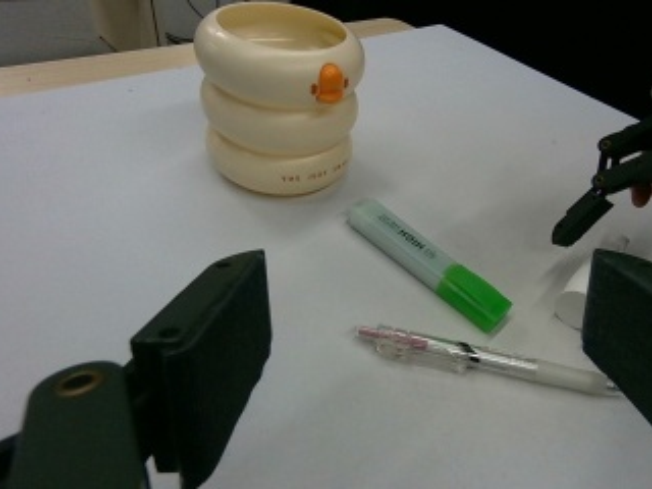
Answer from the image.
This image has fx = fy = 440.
The overall length of the green highlighter seen at (457, 284) works out to 5 inches.
